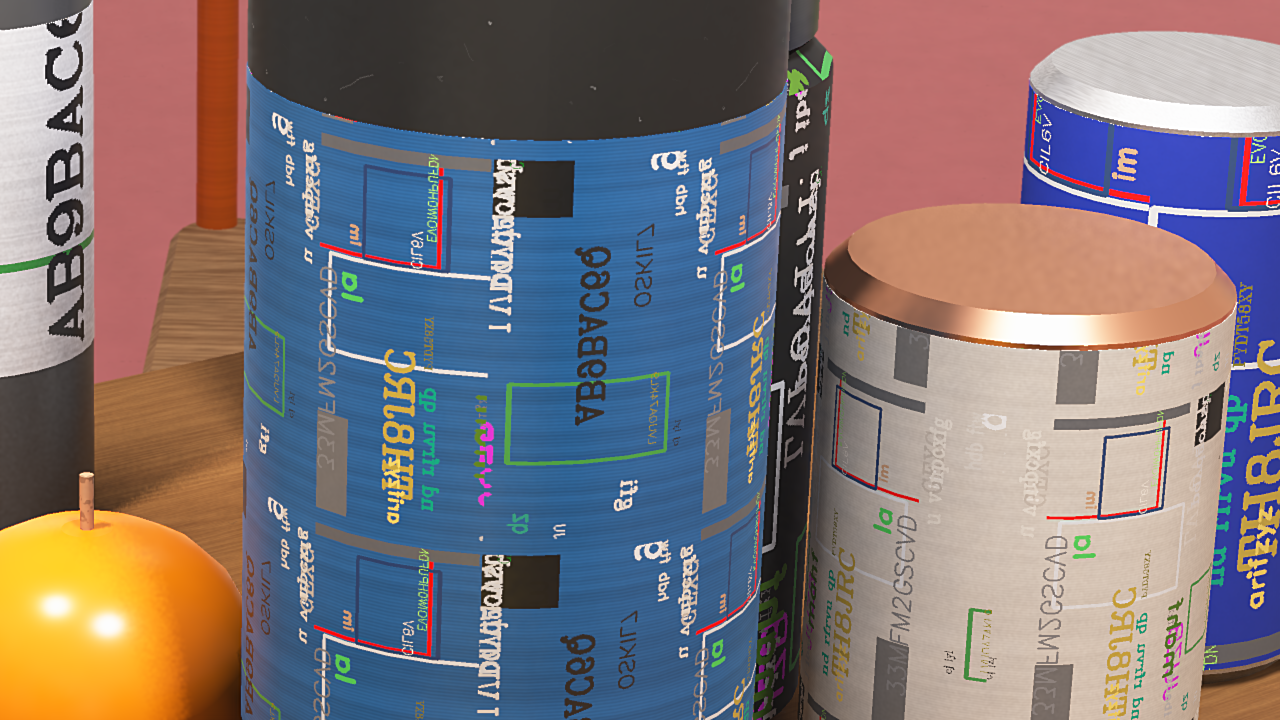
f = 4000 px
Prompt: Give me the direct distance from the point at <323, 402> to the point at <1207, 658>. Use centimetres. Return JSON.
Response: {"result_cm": 24.4}

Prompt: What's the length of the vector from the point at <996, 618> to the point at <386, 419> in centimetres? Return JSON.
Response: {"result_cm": 12.9}

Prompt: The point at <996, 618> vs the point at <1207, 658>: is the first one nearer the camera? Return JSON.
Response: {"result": true}

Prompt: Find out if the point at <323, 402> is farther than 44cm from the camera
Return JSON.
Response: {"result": true}

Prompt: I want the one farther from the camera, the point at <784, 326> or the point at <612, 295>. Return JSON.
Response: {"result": "point at <784, 326>"}

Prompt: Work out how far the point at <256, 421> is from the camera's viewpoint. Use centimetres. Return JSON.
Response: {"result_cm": 65.5}

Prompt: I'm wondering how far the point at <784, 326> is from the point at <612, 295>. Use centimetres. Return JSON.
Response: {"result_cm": 12.7}

